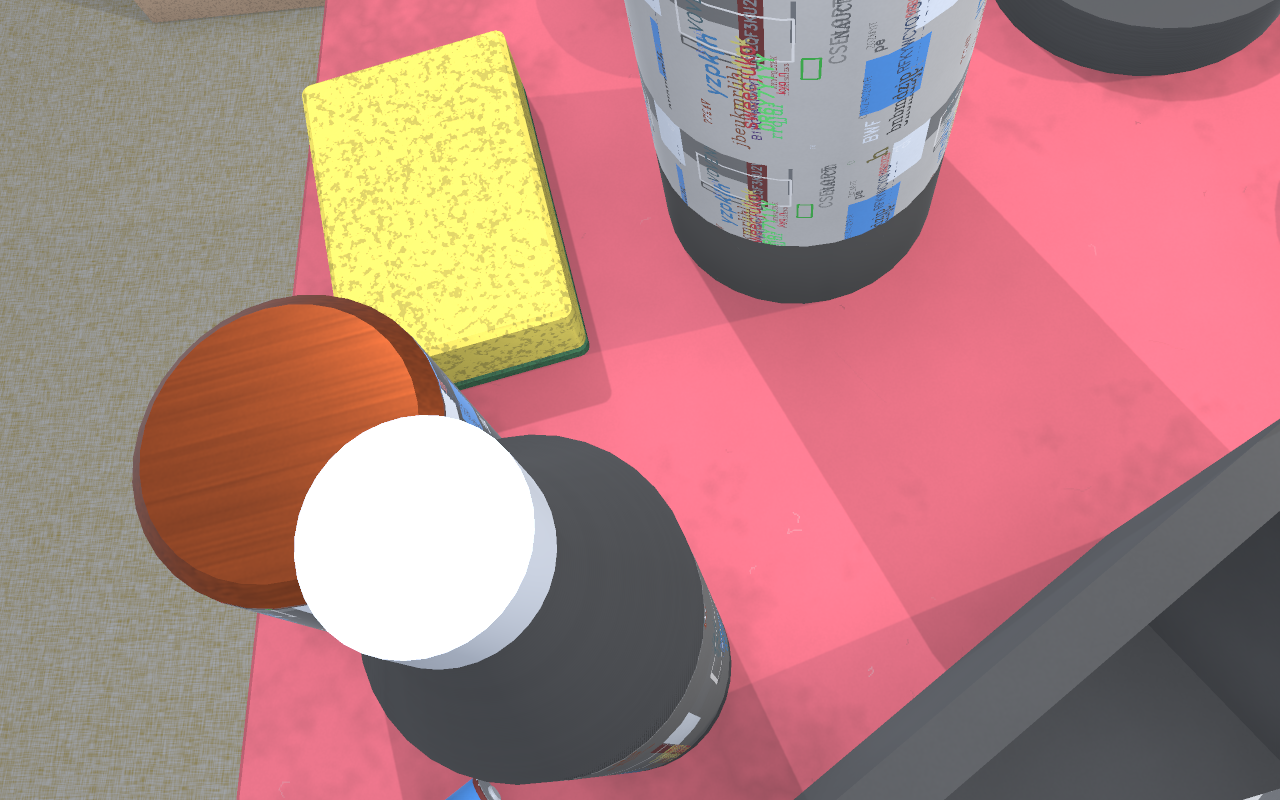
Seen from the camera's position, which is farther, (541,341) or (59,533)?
(59,533)

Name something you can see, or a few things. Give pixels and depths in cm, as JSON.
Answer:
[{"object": "bottle", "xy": [476, 570], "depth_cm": 12.2}]

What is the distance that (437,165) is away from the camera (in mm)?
326

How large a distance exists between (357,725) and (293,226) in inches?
45.26

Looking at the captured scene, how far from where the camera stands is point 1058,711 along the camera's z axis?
0.917 ft

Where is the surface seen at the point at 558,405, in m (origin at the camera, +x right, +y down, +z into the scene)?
(-0.026, 0.002, 0.330)

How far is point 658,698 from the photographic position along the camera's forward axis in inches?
6.60

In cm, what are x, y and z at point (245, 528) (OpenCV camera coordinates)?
(-7.6, 2.5, 19.9)

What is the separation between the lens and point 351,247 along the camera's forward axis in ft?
1.050

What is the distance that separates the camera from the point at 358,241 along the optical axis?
1.051ft

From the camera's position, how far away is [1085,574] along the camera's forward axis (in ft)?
0.692

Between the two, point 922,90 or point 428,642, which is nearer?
point 428,642

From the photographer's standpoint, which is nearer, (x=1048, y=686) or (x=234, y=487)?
(x=1048, y=686)

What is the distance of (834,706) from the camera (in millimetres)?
290

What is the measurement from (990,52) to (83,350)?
4.212ft

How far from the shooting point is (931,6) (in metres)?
0.209

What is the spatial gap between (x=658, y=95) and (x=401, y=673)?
0.165m

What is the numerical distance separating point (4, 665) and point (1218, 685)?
1.309 m
